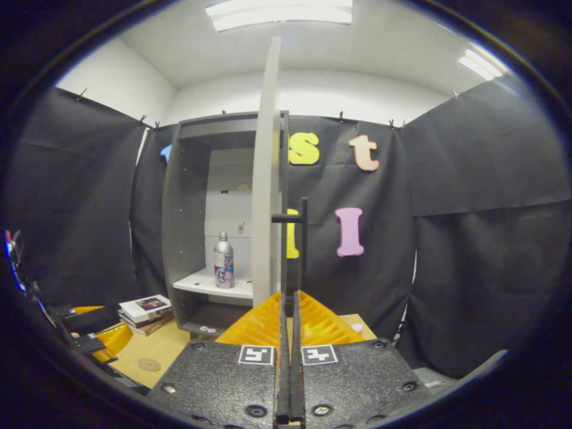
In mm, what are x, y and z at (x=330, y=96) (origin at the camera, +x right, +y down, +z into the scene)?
(327, -999, 1146)

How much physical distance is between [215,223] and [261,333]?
0.767m

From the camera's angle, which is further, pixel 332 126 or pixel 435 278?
pixel 332 126

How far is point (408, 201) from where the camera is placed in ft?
3.144

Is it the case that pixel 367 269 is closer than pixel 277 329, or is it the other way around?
pixel 277 329

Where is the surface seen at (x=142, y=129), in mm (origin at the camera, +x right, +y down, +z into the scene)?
(-1034, -704, 956)

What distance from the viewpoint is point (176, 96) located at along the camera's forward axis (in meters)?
1.267

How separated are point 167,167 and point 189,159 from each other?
0.125 metres

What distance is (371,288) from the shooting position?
951 millimetres

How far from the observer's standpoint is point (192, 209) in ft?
2.237

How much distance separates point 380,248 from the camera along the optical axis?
966mm

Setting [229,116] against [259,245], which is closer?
[259,245]

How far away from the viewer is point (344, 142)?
3.487 ft

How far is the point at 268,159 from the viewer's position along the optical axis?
0.151 metres

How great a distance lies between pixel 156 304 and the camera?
25.49 inches

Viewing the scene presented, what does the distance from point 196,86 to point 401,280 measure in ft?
7.885

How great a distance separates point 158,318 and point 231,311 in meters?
0.351

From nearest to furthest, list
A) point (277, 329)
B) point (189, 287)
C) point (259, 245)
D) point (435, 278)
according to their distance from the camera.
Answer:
point (277, 329), point (259, 245), point (189, 287), point (435, 278)

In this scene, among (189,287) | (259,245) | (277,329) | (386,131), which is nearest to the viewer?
(277,329)

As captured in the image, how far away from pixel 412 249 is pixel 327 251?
0.519m

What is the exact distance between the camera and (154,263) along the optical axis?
0.956 m

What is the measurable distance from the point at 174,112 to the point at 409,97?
6.620ft

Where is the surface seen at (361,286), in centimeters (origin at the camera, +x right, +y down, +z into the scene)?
(43.0, 46.3, 95.9)
